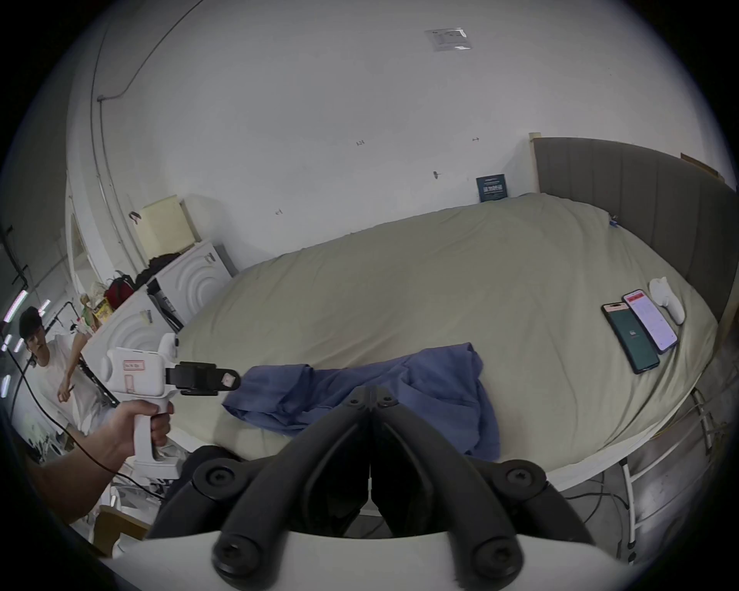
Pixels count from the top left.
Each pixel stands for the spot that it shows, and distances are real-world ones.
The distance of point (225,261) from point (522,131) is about 228.8 cm.
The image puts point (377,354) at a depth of 40.1 cm.
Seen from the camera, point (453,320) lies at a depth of 40.4 cm.
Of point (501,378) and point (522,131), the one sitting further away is point (522,131).
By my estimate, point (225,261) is 157.5 cm from the camera.
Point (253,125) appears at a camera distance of 95.1 cm.
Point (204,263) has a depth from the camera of 124.5 cm.
